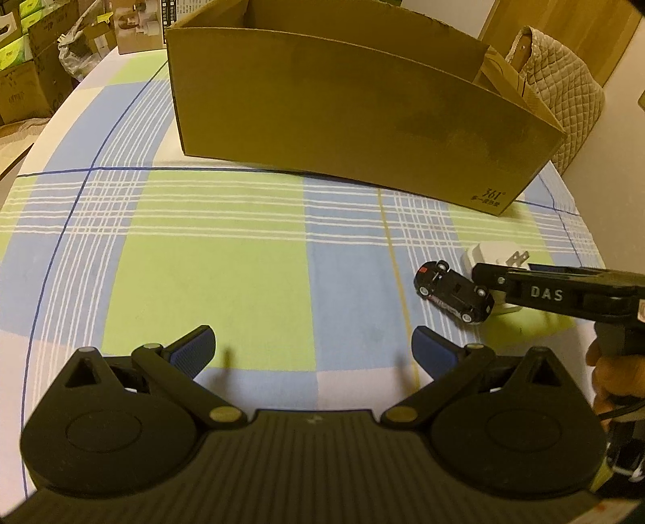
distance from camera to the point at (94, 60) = 62.3 centimeters
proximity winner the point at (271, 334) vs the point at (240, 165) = the point at (271, 334)
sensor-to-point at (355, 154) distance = 24.1 centimeters
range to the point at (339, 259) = 23.0 centimeters
